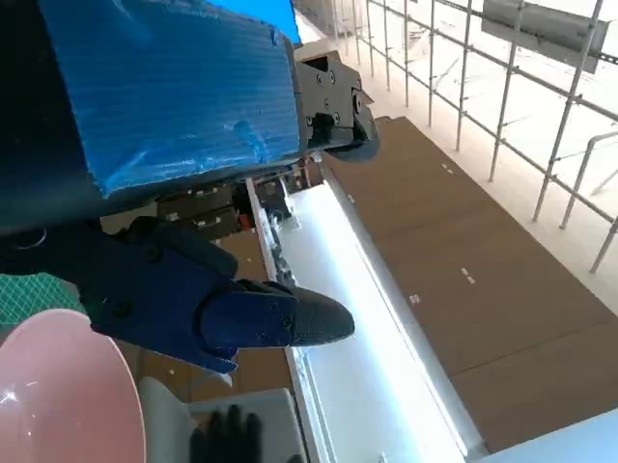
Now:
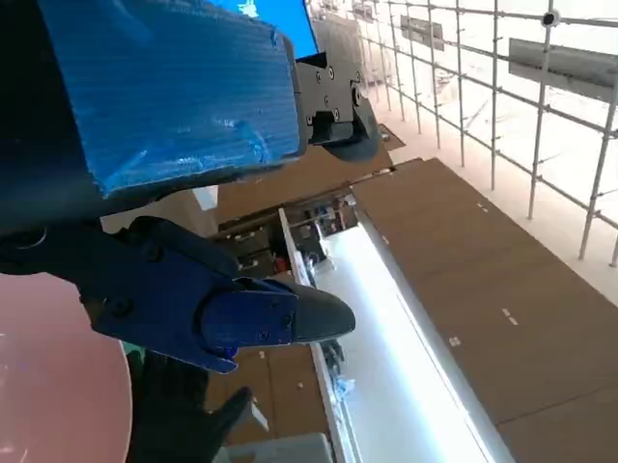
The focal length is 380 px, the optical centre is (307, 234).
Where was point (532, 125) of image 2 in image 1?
[500, 87]
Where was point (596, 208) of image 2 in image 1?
[553, 173]
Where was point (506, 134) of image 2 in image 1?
[474, 95]
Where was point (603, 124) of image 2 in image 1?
[567, 89]
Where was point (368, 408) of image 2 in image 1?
[330, 362]
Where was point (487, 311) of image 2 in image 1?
[447, 270]
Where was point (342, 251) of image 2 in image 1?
[307, 209]
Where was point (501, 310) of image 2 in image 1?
[460, 269]
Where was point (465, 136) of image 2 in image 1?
[434, 95]
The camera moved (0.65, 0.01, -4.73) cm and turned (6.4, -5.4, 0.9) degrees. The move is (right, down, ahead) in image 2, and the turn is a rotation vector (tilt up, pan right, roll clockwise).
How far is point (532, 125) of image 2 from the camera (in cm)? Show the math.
Match in image 1: (500, 87)
Lens distortion: small
Without the rotation = (500, 87) rotated by (-6.4, 5.4, -0.9) degrees = (537, 124)
Parallax in x = 537 − 532 = 5 px, too small to triangulate
Depth ≈ 300.1 cm
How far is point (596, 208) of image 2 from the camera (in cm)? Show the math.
Match in image 1: (553, 173)
Lens distortion: small
Without the rotation = (553, 173) rotated by (-6.4, 5.4, -0.9) degrees = (603, 209)
Parallax in x = 603 − 596 = 7 px, too small to triangulate
Depth ≈ 259.9 cm
